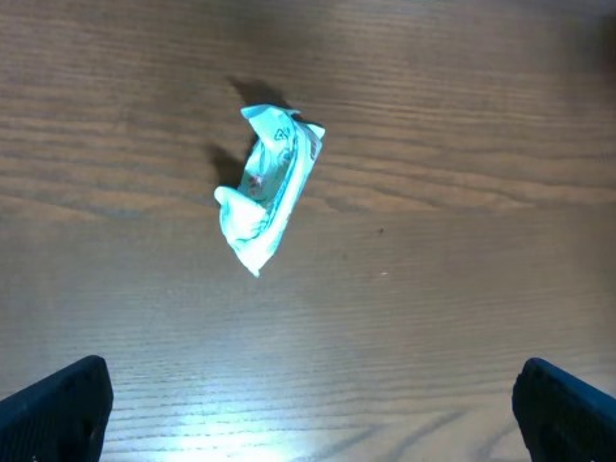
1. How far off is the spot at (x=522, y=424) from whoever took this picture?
Close to 93mm.
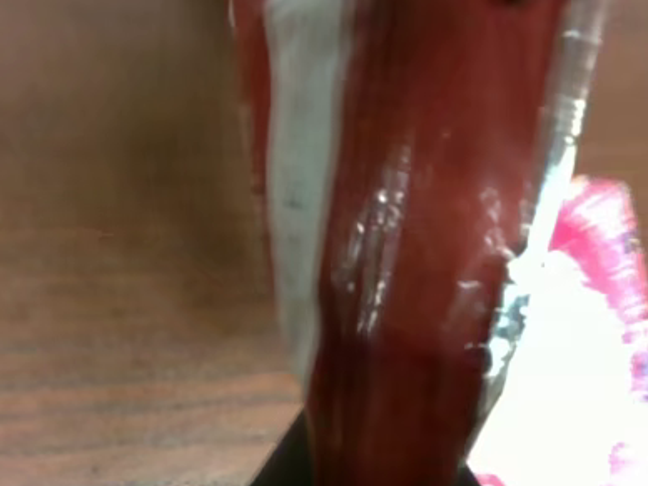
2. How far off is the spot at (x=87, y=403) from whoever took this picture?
Close to 194mm.
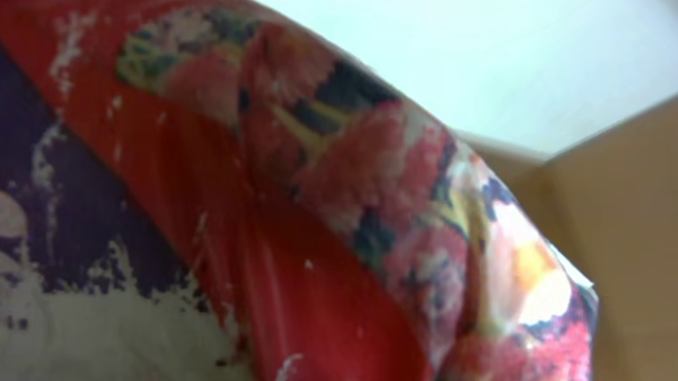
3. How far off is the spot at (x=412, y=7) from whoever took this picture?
Close to 426mm.
